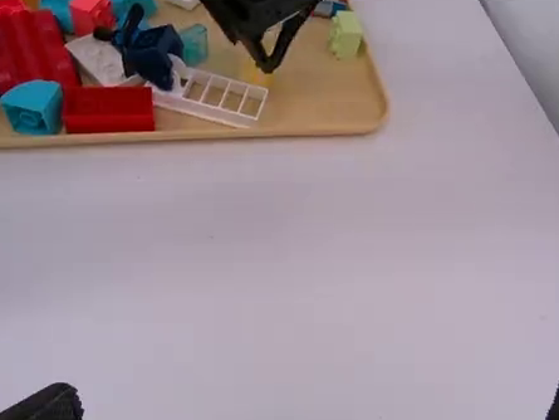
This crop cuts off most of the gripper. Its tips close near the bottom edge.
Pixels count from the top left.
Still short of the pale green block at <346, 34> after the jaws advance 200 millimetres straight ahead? Yep.
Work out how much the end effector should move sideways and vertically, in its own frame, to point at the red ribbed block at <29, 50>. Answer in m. 0.226 metres to the left / 0.031 metres up.
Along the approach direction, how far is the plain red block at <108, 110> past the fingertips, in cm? 29.9 centimetres.
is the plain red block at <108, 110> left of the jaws Yep.
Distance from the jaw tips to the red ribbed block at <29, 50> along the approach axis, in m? 0.332 metres.
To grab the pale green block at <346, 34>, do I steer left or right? Right.
